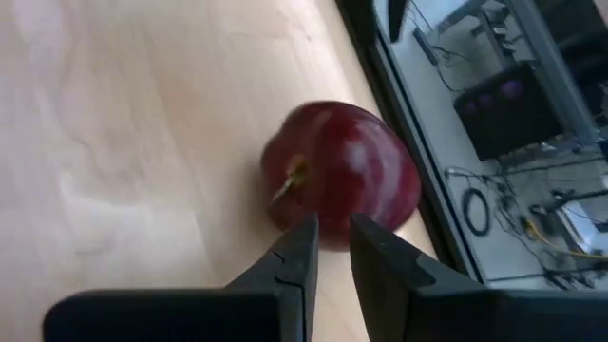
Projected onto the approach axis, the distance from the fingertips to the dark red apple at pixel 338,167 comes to 0.024 meters.
